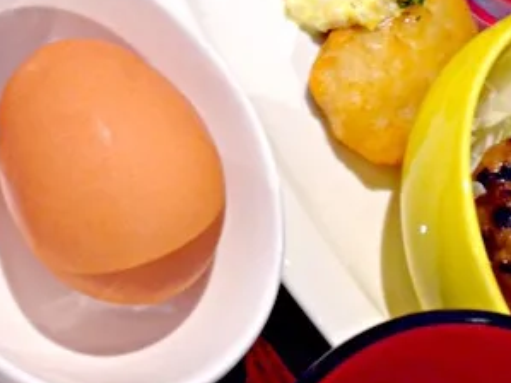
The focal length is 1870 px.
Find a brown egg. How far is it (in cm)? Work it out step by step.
Location: (110, 173)
Opposite edges: (41, 50), (175, 293)
Size in pixels = sqrt((175 - 41)**2 + (293 - 50)**2) = 277 px
Real size ~ 5.8 cm
Depth = focal length * real size / size in pixels = 1870 * 5.8 / 277 = 39.2 cm
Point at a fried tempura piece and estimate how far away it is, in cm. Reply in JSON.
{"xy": [395, 50], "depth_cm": 45.2}
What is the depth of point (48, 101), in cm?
39.6
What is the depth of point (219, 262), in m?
0.407
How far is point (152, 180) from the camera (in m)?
0.390
